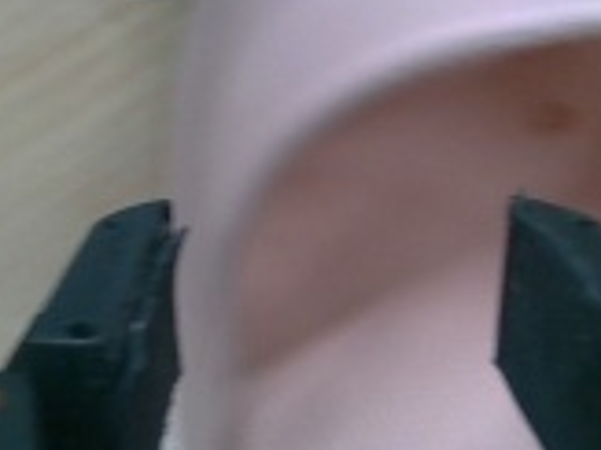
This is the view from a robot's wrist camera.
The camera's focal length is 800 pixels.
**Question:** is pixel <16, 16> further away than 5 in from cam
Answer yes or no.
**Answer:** Yes

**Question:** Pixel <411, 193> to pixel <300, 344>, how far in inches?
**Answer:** Approx. 1.6 in

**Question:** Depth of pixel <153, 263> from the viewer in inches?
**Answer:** Approx. 3.4 in

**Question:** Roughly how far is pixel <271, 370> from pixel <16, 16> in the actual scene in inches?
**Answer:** Approx. 5.1 in

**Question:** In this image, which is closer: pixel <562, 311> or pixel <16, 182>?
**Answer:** Pixel <562, 311>

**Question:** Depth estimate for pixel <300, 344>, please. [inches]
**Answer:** Approx. 6.9 in

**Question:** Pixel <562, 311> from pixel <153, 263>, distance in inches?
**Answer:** Approx. 1.7 in

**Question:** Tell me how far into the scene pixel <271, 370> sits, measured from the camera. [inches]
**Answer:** Approx. 6.8 in

